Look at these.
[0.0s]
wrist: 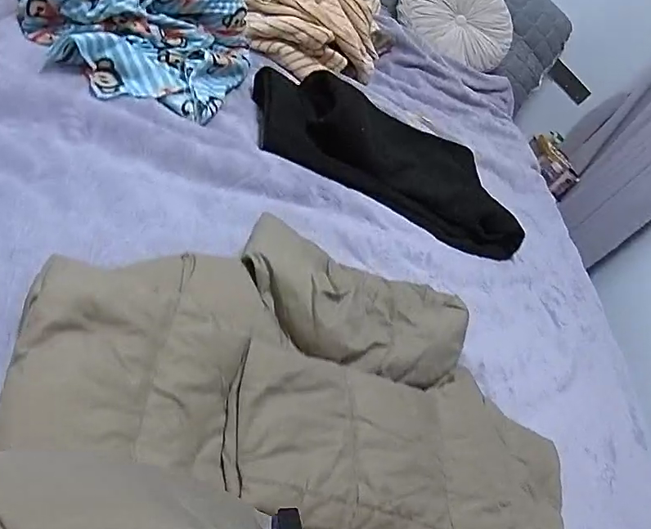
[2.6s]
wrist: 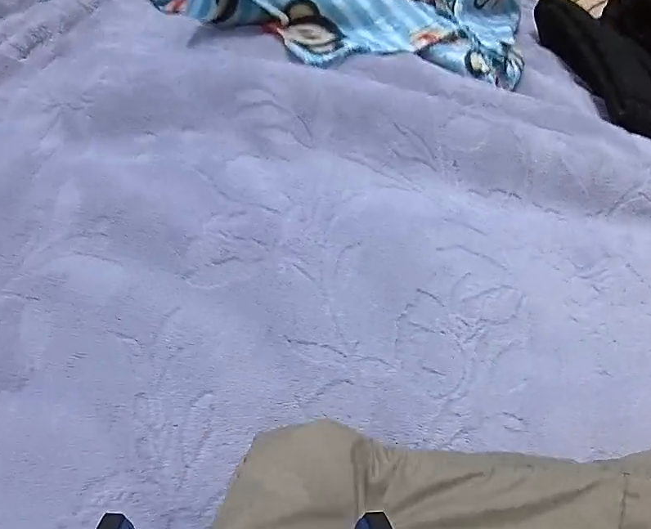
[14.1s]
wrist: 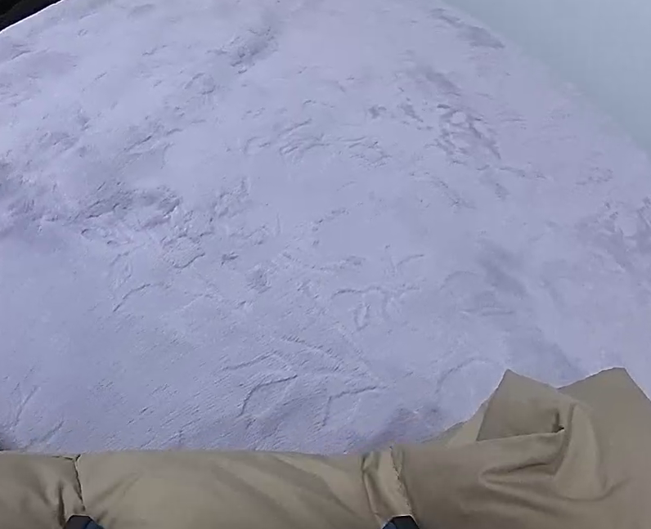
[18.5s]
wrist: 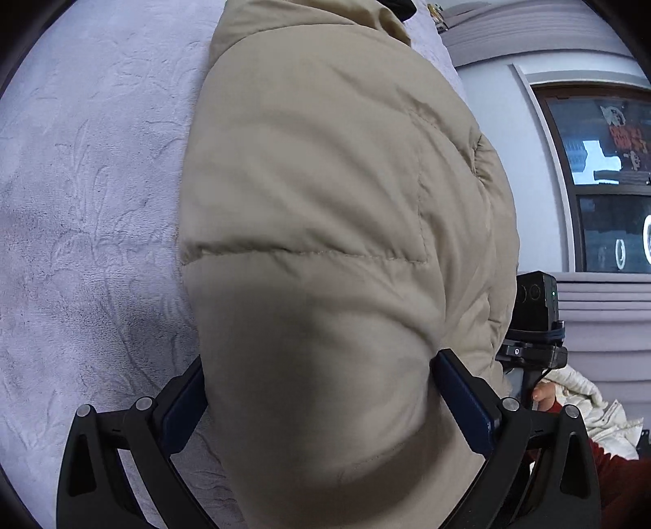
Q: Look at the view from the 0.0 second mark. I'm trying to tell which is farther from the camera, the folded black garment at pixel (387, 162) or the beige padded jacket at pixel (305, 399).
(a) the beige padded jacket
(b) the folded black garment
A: b
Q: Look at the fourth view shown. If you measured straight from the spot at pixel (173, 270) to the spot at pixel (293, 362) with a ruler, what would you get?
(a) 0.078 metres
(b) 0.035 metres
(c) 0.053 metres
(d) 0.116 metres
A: a
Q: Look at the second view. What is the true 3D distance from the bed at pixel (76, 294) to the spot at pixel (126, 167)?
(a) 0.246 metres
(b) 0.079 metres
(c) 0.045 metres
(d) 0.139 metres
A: b
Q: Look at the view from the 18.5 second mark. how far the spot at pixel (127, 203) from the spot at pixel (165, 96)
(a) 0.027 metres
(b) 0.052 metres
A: b
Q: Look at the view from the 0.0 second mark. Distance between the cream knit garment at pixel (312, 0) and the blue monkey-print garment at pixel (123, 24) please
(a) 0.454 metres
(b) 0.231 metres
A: a
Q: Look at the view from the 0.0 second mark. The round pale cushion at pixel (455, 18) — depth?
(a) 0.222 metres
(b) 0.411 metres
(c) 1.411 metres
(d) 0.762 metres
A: c
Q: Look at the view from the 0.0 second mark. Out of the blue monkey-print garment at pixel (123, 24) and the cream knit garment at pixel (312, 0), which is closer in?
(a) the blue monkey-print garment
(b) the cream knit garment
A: a
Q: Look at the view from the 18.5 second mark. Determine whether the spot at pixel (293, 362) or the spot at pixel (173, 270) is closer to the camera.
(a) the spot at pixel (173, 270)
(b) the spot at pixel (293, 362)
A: b
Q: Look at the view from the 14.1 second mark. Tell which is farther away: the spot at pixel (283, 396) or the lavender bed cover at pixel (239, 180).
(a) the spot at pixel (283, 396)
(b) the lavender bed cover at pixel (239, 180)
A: b
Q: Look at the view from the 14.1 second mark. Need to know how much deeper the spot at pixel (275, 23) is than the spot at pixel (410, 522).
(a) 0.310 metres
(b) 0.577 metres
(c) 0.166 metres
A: a
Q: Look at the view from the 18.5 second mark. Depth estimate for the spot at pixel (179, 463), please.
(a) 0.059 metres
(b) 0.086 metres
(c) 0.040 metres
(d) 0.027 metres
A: b
